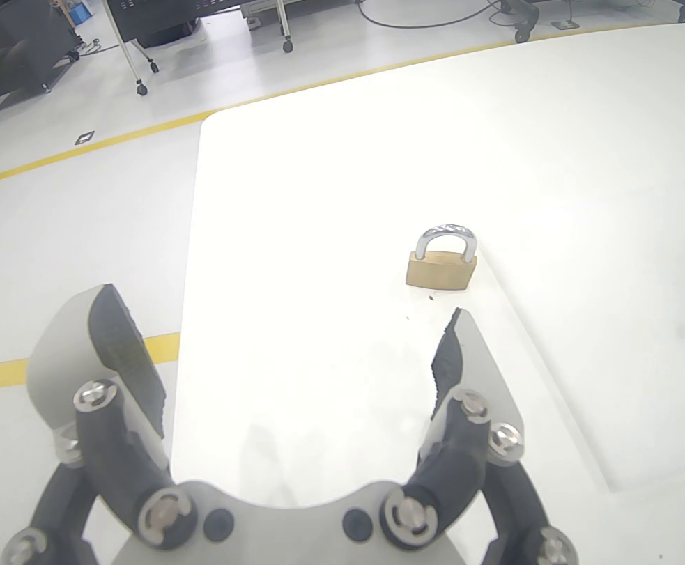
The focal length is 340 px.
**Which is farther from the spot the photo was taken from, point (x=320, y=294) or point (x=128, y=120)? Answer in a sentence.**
Point (x=128, y=120) sits farther back.

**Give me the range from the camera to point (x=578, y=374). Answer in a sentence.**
It's 22.5 cm away.

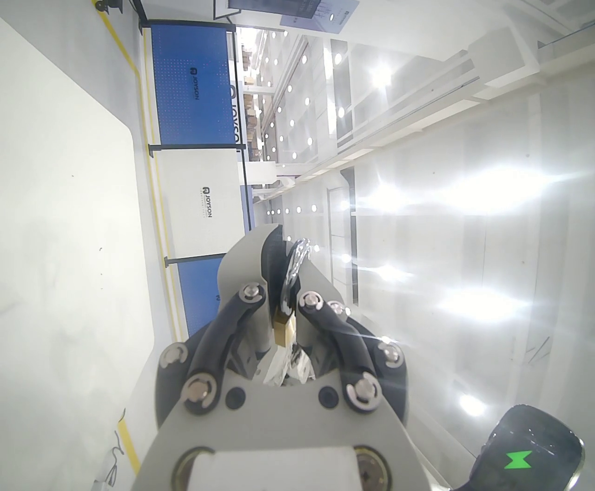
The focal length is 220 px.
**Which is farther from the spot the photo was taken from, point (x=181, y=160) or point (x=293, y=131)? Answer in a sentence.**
Point (x=293, y=131) sits farther back.

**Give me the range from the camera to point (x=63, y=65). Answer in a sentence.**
It's 114.8 cm away.

